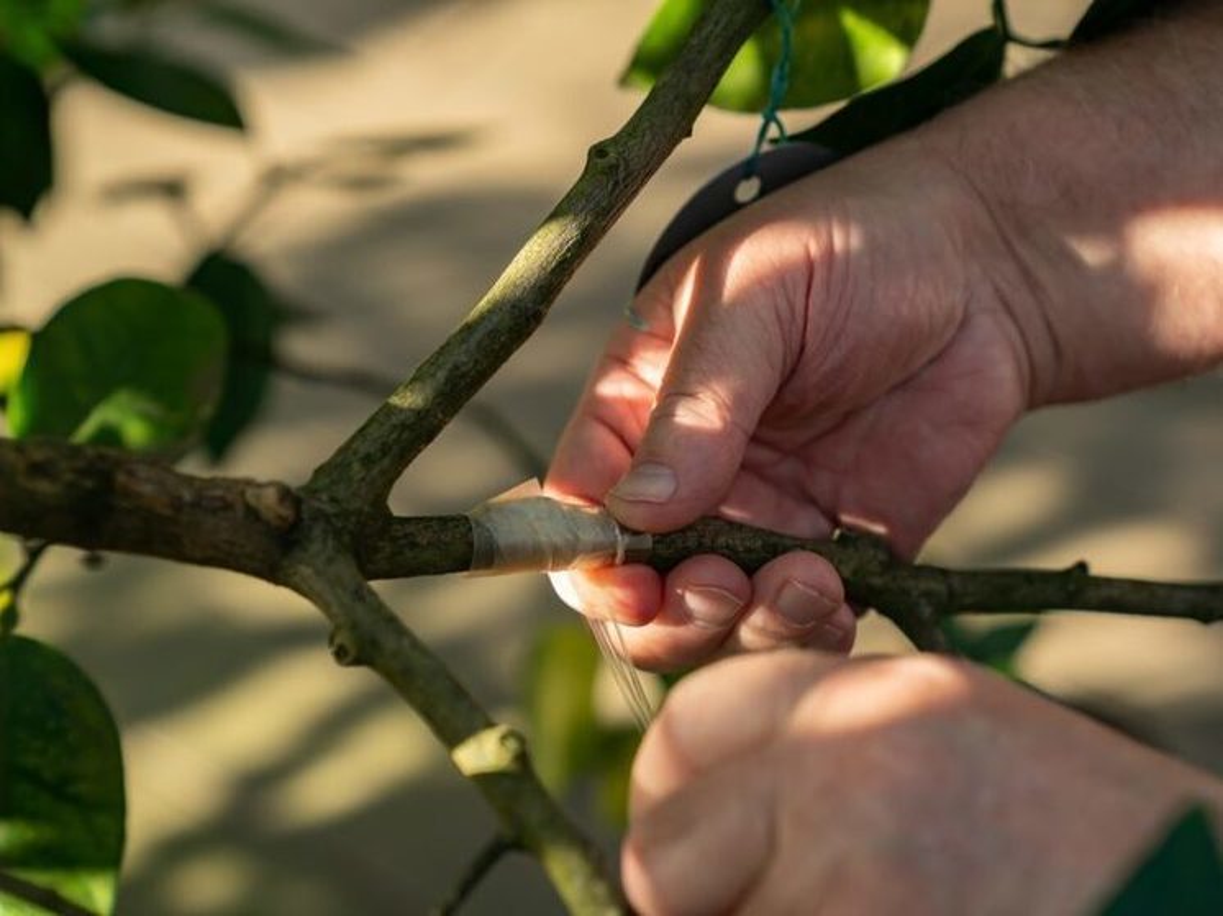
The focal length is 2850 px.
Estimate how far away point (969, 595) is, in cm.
83.2
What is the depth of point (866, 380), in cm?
94.6
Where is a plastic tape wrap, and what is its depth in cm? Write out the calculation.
Position in the image: (550, 536)
Opposite edges: (472, 533), (650, 543)
Apparent size = sqrt((650 - 472)^2 + (543 - 533)^2) = 178 px
Actual size ≈ 4.9 cm
Distance = focal length * actual size / apparent size = 2850 * 4.9 / 178 = 78.5 cm
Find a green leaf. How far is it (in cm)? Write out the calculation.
Position in the image: (123, 369)
Opposite edges: (9, 402), (223, 340)
Apparent size = sqrt((223 - 9)^2 + (402 - 340)^2) = 223 px
Actual size ≈ 6.7 cm
Distance = focal length * actual size / apparent size = 2850 * 6.7 / 223 = 85.6 cm
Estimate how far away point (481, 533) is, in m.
0.756
